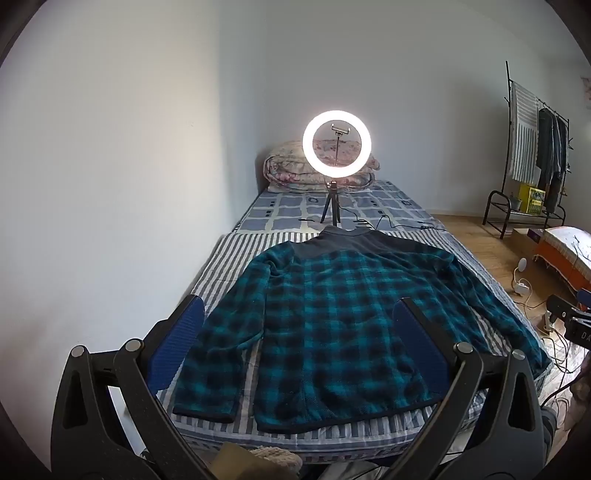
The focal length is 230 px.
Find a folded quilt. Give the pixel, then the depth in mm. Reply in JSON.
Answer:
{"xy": [288, 170], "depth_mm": 1439}

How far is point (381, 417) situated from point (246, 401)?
239mm

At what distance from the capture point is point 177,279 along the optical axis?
556 millimetres

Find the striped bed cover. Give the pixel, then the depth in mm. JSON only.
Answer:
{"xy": [229, 266], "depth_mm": 709}

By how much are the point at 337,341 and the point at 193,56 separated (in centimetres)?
88.0

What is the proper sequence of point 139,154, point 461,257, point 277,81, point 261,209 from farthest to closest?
1. point 277,81
2. point 261,209
3. point 461,257
4. point 139,154

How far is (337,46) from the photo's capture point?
1374mm

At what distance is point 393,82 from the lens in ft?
4.864

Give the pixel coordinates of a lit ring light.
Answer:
(337, 143)

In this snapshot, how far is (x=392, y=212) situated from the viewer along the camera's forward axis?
3.784 feet

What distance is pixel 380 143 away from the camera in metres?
1.743

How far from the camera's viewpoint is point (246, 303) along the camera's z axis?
53.5 cm

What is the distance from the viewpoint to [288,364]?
1.281ft

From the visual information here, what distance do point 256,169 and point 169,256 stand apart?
1033mm

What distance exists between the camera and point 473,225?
1.756 m

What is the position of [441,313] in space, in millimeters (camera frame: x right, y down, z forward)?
(353, 192, 447)

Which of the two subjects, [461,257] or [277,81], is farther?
[277,81]

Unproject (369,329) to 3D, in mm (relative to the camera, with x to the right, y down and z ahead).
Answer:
(161, 208, 450)

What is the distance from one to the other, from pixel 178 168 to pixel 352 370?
645mm
